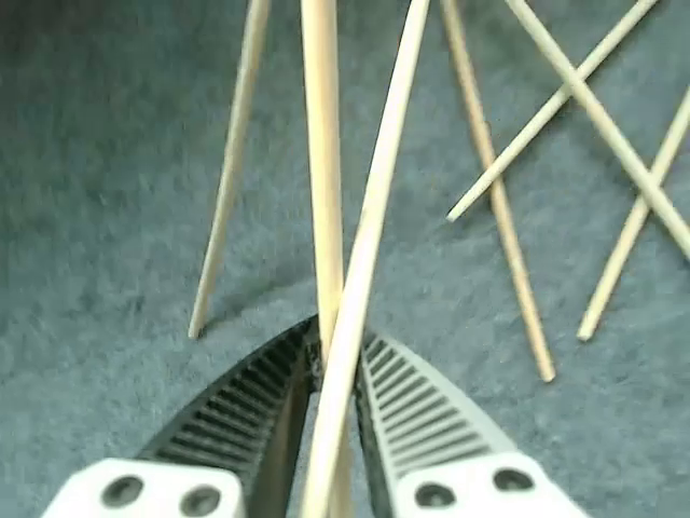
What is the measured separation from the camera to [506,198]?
0.698ft

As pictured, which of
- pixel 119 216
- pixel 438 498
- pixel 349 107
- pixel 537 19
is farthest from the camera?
pixel 119 216

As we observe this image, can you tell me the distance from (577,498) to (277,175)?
20.4 cm

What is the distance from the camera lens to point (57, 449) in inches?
11.56

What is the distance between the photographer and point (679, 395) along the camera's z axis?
20.3 centimetres

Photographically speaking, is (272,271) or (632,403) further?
(272,271)

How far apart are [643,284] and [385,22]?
0.159m

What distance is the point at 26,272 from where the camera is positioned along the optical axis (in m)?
0.287

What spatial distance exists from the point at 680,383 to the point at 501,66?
15.2cm

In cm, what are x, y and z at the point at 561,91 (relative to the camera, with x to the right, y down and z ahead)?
(8.8, -6.8, 19.9)

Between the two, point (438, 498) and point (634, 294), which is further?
point (634, 294)

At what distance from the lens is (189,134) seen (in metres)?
0.251

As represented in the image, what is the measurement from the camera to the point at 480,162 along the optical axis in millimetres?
215

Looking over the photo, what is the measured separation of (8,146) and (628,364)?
34.2cm

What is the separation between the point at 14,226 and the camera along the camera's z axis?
286 mm

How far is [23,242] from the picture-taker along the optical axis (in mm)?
286

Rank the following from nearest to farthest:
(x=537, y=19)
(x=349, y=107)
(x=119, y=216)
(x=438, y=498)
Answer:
(x=438, y=498), (x=537, y=19), (x=349, y=107), (x=119, y=216)

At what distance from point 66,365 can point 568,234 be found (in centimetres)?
28.0

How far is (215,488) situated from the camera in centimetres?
7.4

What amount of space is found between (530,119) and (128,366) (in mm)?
244

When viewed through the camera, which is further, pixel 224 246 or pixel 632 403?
pixel 224 246

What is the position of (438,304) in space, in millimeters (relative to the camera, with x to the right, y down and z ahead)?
(43, 21, 227)

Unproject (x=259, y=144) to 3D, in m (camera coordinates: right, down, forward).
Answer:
(-0.043, -0.057, 0.241)
